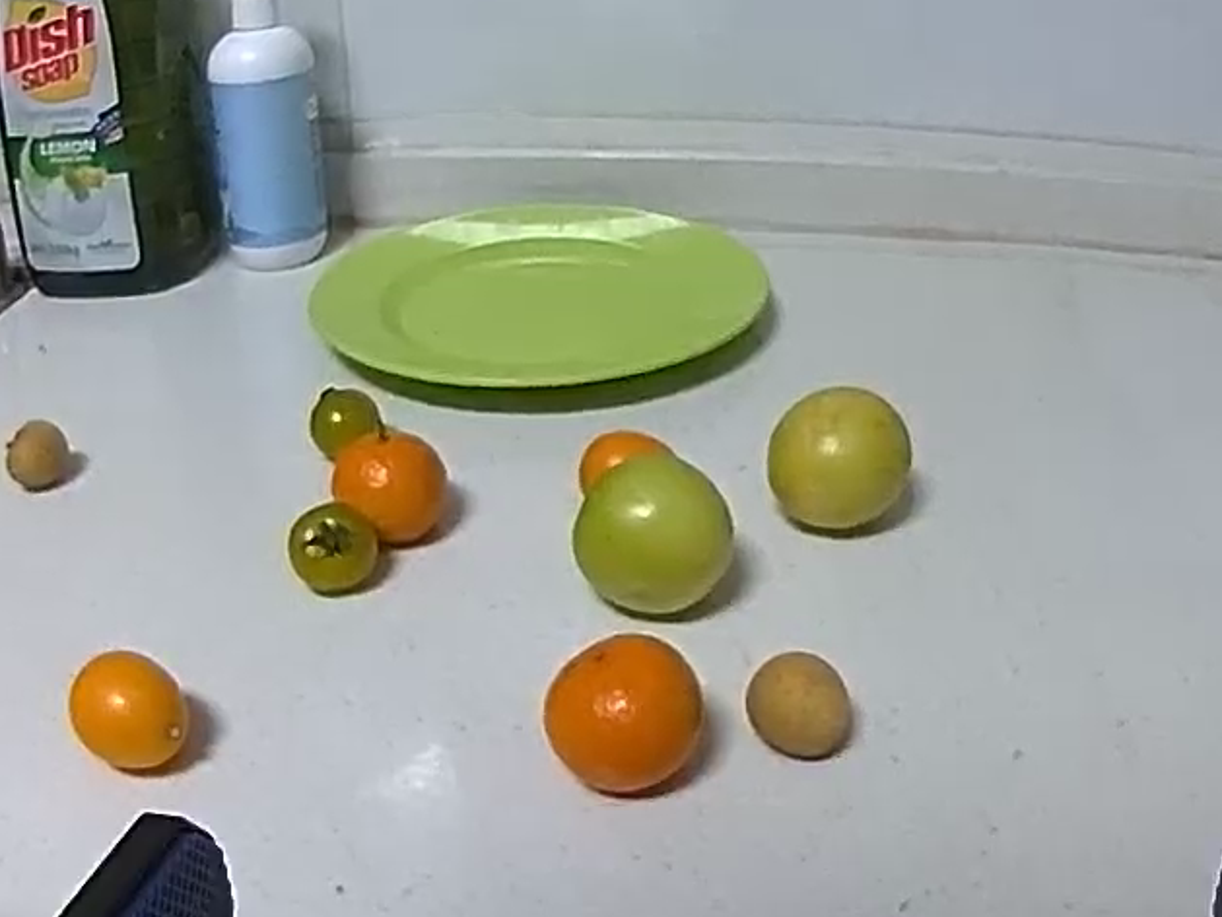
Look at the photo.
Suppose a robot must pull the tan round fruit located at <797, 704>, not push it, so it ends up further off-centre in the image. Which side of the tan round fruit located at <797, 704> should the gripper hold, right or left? right
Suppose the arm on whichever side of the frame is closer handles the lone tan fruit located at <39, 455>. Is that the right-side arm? no
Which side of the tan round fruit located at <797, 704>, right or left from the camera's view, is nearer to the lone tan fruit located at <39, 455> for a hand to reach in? left
